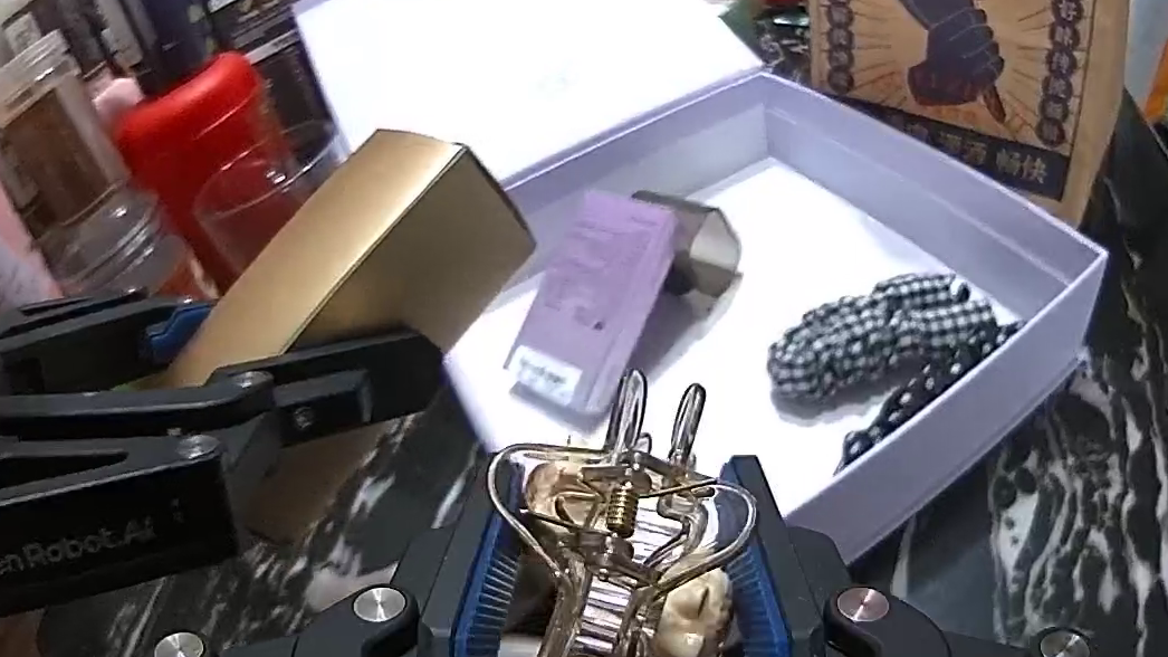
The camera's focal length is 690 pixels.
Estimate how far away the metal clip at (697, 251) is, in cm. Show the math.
Real span ≈ 5.0 cm
Edge pixels: (679, 197), (714, 300)
Apparent span = sqrt((714 - 679)^2 + (300 - 197)^2) = 109 px
Distance from the camera = focal length * real span / apparent span = 690 * 5.0 / 109 = 31.7 cm
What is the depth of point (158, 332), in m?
0.147
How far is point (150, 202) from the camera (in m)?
0.323
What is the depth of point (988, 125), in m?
0.288
